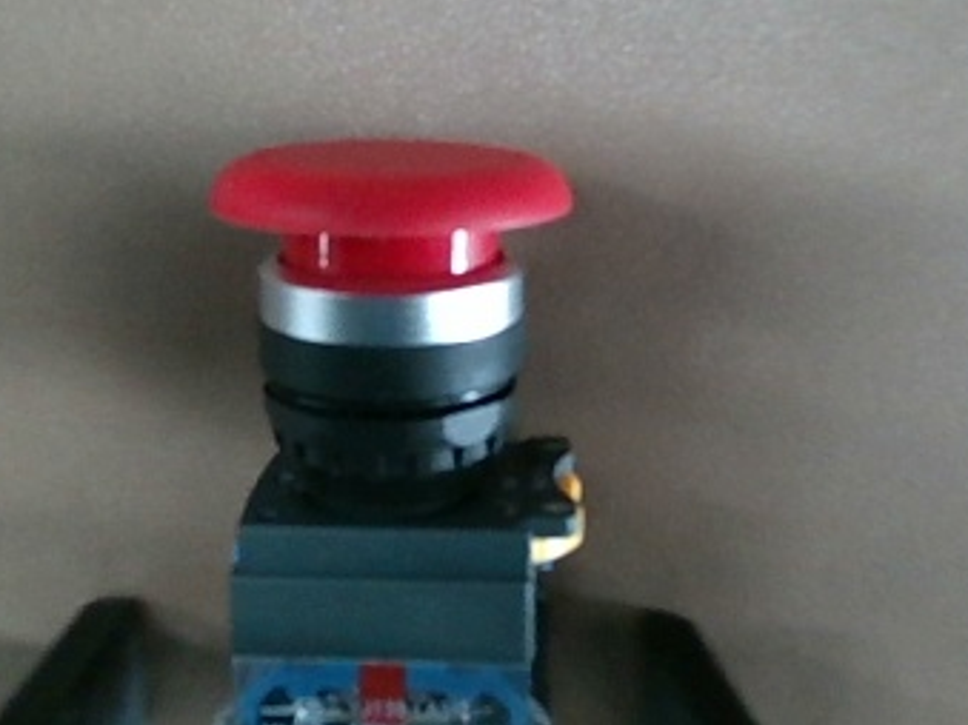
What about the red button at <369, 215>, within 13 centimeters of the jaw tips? yes
